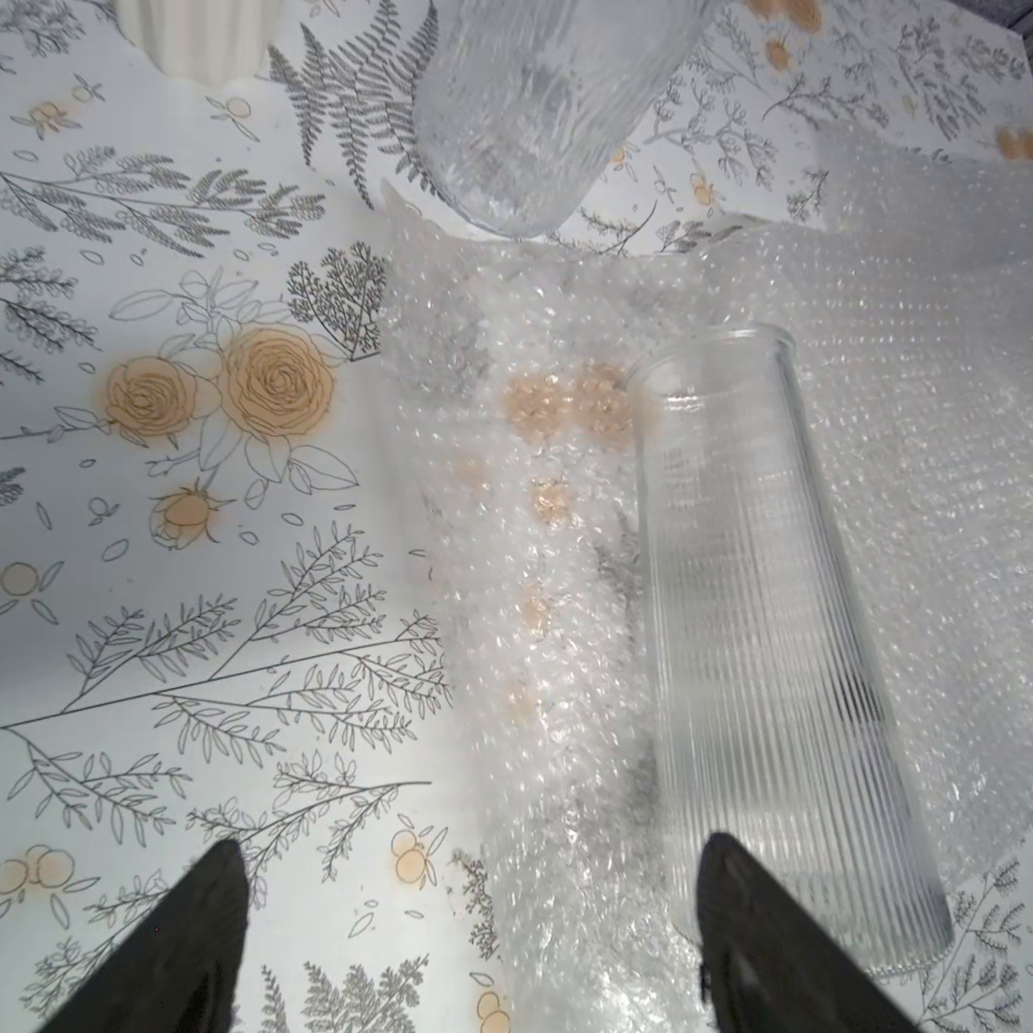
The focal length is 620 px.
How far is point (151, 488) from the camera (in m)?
0.20
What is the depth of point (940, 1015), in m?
0.29
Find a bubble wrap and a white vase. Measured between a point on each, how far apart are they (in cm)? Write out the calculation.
Bubble wrap: at (1026, 588), depth ≈ 34.5 cm
White vase: at (203, 16), depth ≈ 20.6 cm
Gap in the image plane ≈ 44.7 cm
Depth gap = 34.5 − 20.6 = 13.9 cm
Distance = √(gap in the image plane² + depth gap²) = √(44.7² + 13.9²) = 46.8 cm
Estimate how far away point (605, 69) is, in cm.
20.0
